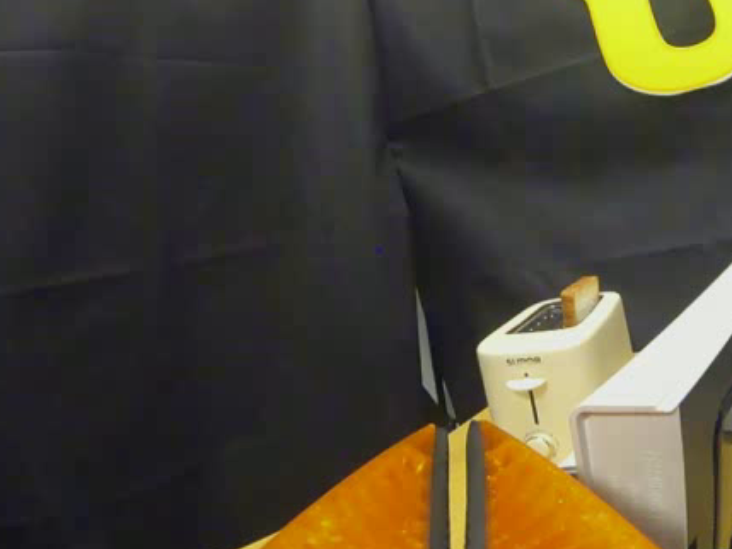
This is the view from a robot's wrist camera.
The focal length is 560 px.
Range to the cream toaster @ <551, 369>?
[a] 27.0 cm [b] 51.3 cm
[b] 51.3 cm
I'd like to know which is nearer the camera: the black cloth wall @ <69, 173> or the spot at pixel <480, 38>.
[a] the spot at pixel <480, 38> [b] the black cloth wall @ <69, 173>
[b] the black cloth wall @ <69, 173>
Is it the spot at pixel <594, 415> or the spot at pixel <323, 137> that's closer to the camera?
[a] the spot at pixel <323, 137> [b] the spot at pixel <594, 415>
[b] the spot at pixel <594, 415>
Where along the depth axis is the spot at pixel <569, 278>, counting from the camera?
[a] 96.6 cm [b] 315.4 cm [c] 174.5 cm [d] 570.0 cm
[a] 96.6 cm
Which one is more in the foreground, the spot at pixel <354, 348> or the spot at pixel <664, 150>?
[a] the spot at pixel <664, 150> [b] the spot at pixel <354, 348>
[a] the spot at pixel <664, 150>
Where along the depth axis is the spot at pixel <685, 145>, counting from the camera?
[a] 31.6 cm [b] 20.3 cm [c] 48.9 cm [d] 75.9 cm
[d] 75.9 cm
